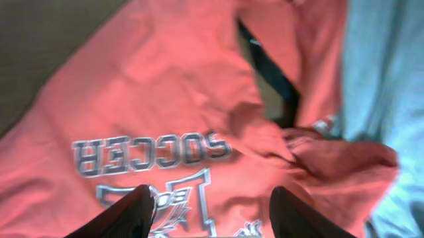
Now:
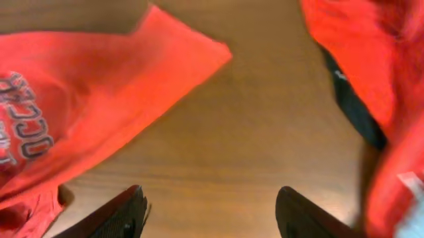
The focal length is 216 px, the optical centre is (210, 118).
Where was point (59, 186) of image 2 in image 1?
out of view
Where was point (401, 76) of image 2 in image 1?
[302, 37]
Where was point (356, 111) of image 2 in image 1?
[272, 73]
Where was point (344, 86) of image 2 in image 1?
[258, 52]
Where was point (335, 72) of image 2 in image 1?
[250, 40]
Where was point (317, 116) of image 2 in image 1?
hidden
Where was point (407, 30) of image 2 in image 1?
out of view
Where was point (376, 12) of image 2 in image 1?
out of view
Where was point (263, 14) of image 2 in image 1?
out of view
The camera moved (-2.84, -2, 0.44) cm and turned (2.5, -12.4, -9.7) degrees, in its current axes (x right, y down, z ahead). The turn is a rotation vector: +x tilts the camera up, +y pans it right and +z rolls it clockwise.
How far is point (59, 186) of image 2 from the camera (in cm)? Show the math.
Same point in image 1: out of view, so can't triangulate
Depth ≈ 34.9 cm
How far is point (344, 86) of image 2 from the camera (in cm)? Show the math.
Same point in image 1: (258, 52)
Lens distortion: small
Without the rotation = (258, 52) rotated by (-2.5, 12.4, 9.7) degrees = (320, 71)
Disparity in x = 320 - 344 = -24 px
Pixels from centre = 320 - 210 = 110 px
Depth = (focal length * move right - pixels from centre * move ahead) / disparity = (216 * (-2.84) - 110 * 0.44) / (-24) = (-613.44 - 48.4) / (-24) = -661.84 / (-24) = 27.6 cm
